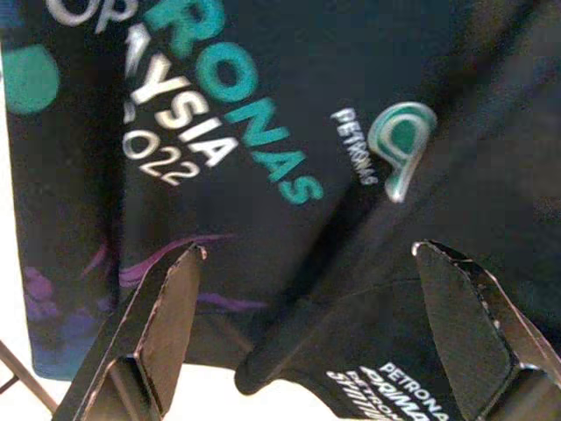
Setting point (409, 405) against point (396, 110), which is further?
point (409, 405)

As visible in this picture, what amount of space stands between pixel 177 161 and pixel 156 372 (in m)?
0.100

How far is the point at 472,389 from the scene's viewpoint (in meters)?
0.077

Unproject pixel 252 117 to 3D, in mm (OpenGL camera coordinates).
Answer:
(-12, 37, -143)

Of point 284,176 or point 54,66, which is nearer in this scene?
point 54,66

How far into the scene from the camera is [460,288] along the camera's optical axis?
0.084m

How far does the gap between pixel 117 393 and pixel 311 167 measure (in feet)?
0.373

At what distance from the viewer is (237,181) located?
156 millimetres

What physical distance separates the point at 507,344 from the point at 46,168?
0.131 metres

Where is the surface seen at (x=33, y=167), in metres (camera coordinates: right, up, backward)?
(-0.078, 0.013, -0.111)

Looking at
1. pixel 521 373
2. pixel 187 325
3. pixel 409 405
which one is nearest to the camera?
pixel 521 373

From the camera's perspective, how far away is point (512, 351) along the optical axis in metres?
0.066

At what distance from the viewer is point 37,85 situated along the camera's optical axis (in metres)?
0.096

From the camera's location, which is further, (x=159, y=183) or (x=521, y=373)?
(x=159, y=183)

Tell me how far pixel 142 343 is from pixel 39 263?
9.4cm

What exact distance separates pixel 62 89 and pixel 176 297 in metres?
0.068

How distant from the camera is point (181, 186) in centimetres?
14.4

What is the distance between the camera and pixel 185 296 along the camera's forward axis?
9.0cm

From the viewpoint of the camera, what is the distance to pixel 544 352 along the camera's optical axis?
0.066 m

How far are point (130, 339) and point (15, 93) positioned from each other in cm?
7.6

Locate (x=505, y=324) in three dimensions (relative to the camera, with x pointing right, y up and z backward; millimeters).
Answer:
(44, -23, -71)

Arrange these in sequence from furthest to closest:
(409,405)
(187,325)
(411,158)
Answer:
(409,405) > (411,158) > (187,325)

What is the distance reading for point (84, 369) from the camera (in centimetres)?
6.3
